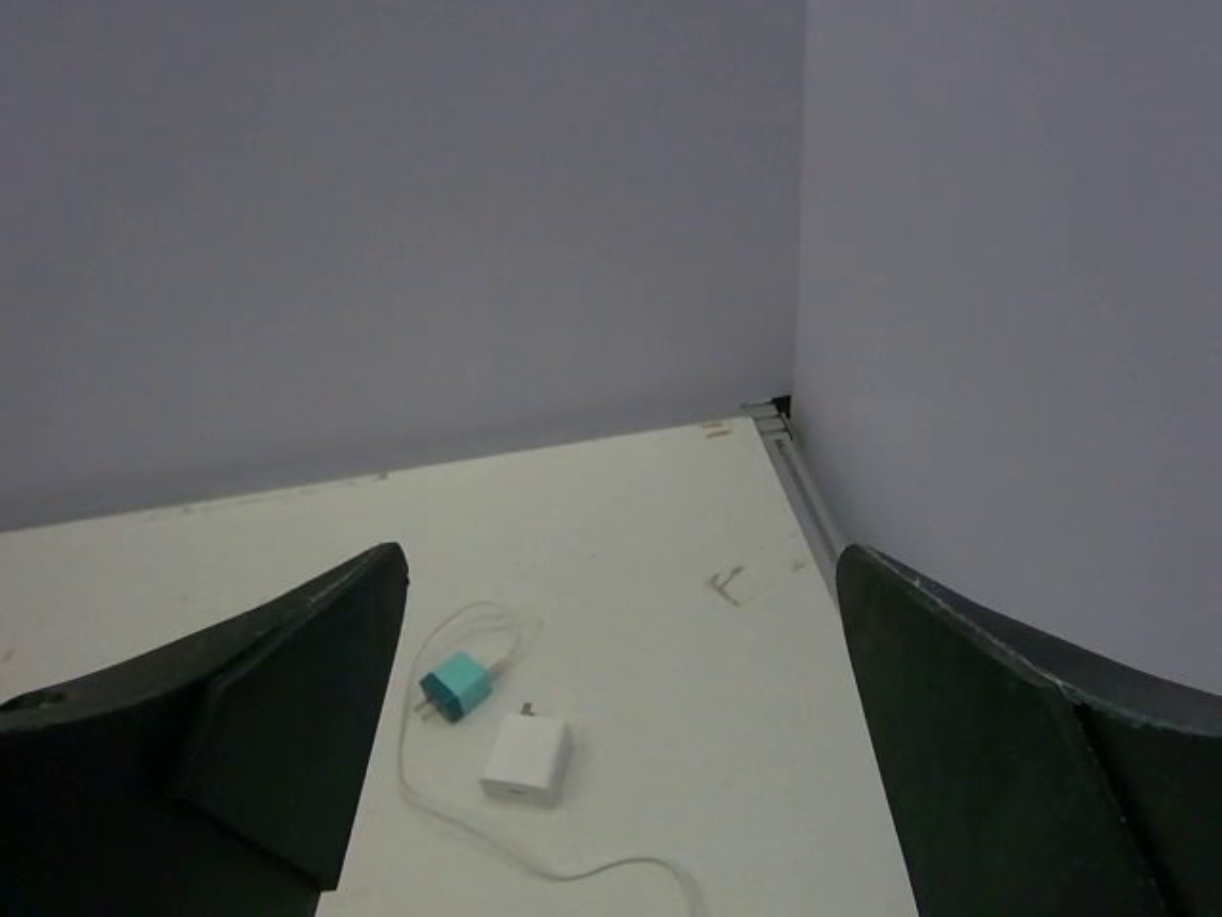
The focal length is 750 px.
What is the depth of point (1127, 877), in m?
0.065
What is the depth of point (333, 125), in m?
0.680
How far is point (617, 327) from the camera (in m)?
0.845
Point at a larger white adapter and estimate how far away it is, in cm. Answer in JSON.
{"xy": [527, 759], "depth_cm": 55.0}
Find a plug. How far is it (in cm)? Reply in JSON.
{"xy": [455, 686], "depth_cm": 60.9}
